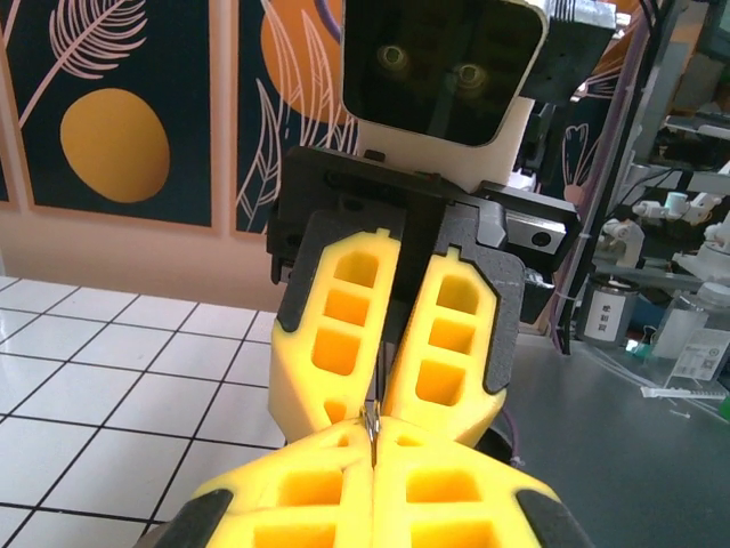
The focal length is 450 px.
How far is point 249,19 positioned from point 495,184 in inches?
24.63

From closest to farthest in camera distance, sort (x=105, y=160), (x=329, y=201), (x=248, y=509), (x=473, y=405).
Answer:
1. (x=248, y=509)
2. (x=473, y=405)
3. (x=329, y=201)
4. (x=105, y=160)

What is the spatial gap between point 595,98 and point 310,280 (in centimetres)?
69.9

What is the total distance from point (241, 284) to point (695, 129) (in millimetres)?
703

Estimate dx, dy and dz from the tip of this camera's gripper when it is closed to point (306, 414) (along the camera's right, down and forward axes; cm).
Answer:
(-1.4, -0.4, 0.5)

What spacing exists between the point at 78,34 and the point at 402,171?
747 millimetres

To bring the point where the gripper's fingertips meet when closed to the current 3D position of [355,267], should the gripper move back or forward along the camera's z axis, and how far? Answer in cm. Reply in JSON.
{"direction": "forward", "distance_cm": 3.0}

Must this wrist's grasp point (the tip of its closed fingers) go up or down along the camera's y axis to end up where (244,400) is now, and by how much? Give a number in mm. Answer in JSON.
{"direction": "down", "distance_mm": 117}

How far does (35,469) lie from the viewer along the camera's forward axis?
0.425 metres

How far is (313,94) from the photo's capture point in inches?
26.60

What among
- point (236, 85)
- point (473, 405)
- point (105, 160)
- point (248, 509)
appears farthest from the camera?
point (105, 160)

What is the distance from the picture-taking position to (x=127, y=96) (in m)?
0.691

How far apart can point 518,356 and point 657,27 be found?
48.7 cm

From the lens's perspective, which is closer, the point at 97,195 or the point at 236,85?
the point at 236,85

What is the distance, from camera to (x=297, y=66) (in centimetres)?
66.1

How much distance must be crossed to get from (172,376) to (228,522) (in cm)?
57.0

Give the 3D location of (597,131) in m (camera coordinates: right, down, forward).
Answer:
(0.353, -0.218, 0.674)

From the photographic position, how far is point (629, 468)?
521 mm

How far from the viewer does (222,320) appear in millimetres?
708

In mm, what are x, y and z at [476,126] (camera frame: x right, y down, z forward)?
(31, -42, 125)

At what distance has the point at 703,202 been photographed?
1.080m

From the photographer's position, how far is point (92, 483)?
0.420 m

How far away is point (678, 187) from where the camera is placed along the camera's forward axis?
67.8cm

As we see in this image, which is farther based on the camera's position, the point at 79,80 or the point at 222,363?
the point at 79,80

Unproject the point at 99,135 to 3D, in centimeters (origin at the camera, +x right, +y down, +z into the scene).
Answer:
(-42.2, -22.6, 71.7)

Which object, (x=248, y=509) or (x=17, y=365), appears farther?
(x=17, y=365)

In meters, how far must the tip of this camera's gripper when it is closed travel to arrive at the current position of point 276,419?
0.034
